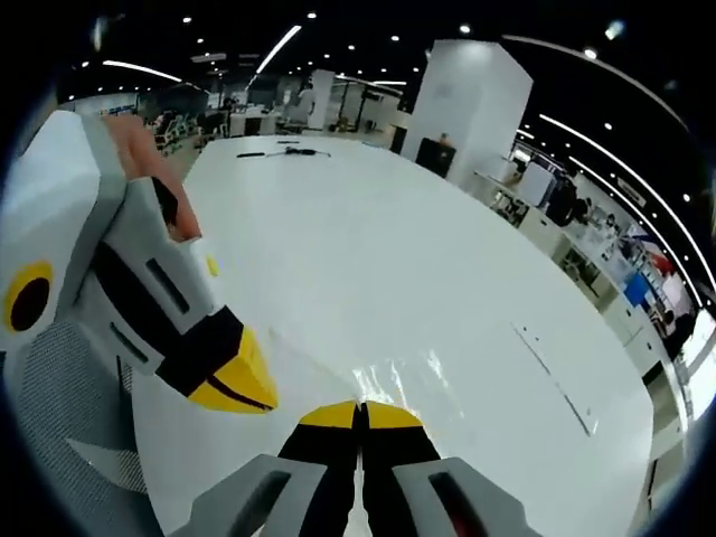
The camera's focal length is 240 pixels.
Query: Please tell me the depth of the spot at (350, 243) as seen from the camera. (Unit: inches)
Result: 17
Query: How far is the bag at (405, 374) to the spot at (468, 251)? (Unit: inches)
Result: 16
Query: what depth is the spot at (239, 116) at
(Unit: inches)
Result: 138
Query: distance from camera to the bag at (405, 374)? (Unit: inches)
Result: 10
